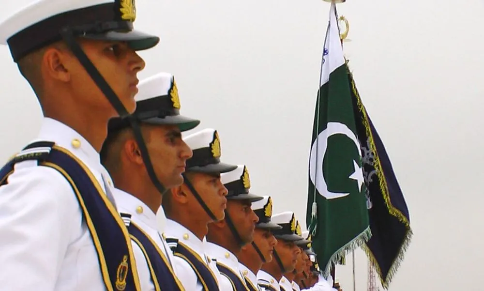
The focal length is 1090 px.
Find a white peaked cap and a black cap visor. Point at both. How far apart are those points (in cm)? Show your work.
White peaked cap: at (206, 153), depth ≈ 268.3 cm
Black cap visor: at (128, 38), depth ≈ 180.6 cm
Difference across the image ≈ 22.2 cm
Depth difference = 268.3 − 180.6 = 87.7 cm
Straight-line distance = √(difference across the image² + depth difference²) = √(22.2² + 87.7²) = 90.5 cm
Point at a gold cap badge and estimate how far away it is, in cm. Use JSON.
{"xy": [174, 94], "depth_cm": 229.1}
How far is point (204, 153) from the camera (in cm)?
268.1
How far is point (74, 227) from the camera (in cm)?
163.6
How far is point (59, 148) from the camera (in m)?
1.70
